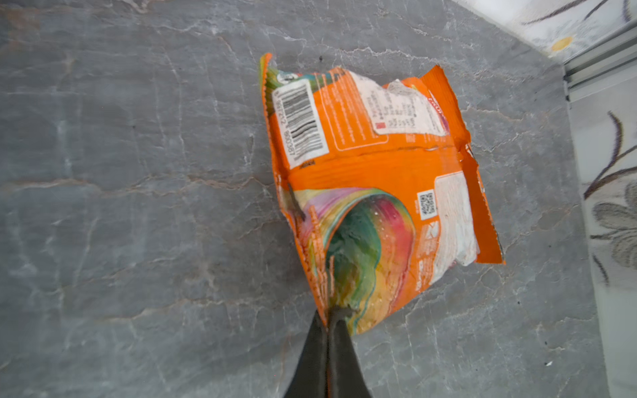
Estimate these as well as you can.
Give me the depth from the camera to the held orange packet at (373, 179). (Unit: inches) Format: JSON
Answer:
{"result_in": 4.0}
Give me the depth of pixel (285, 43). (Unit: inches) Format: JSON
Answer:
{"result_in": 5.7}
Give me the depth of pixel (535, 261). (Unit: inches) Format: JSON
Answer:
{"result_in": 7.9}
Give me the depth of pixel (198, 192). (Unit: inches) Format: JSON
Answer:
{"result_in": 4.6}
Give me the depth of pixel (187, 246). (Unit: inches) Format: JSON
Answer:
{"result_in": 4.5}
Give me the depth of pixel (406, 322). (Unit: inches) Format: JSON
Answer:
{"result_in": 5.8}
